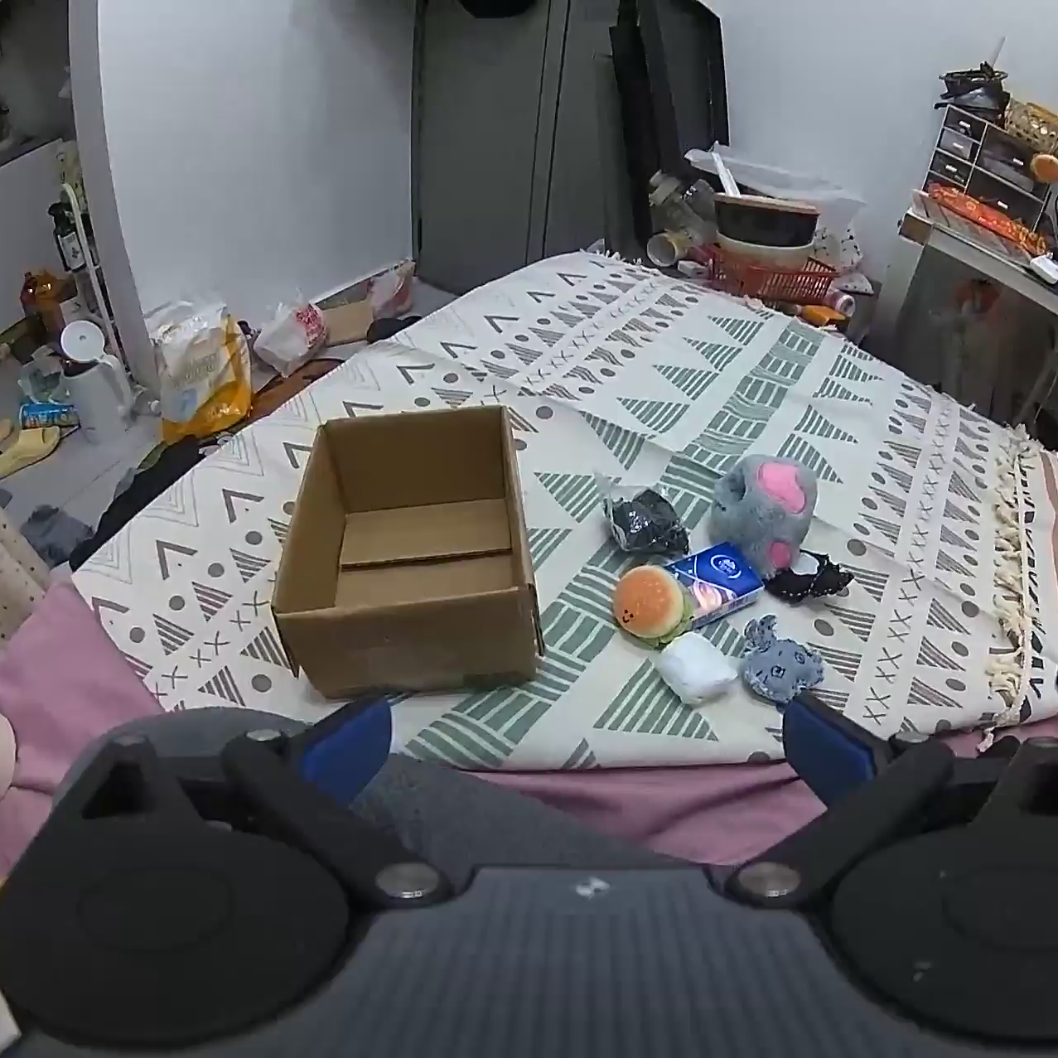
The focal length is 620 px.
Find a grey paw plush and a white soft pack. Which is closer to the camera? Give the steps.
Grey paw plush: pixel (766, 502), depth ≈ 44.8 cm
White soft pack: pixel (698, 668), depth ≈ 38.4 cm
Compare the depths: 38.4 < 44.8
Answer: white soft pack
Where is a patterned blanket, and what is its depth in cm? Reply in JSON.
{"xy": [679, 365], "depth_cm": 69.8}
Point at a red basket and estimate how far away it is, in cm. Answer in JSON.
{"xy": [770, 278], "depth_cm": 82.1}
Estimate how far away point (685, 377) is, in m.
0.682
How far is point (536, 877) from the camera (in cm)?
6.0
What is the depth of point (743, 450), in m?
0.589
